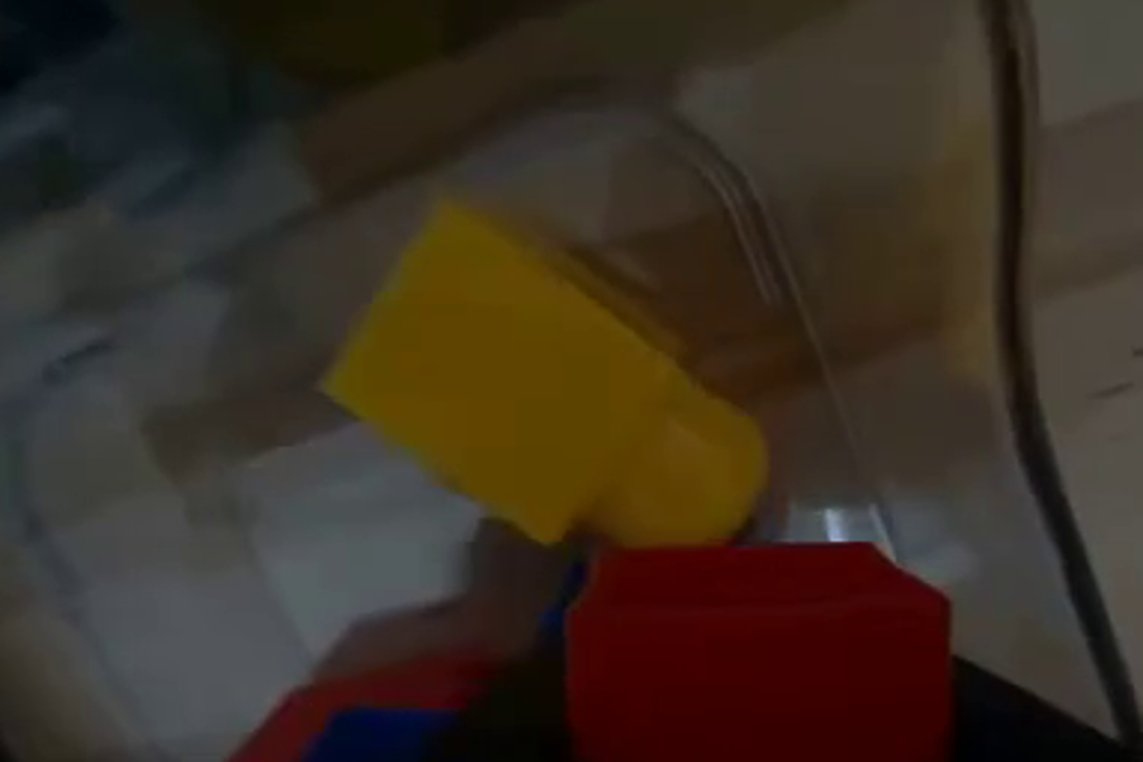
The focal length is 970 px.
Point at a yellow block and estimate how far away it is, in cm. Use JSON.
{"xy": [540, 418], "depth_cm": 12.6}
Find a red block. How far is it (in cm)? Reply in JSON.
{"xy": [754, 751], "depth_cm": 8.1}
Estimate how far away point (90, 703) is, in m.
0.187
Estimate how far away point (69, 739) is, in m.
0.189
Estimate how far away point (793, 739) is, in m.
0.081
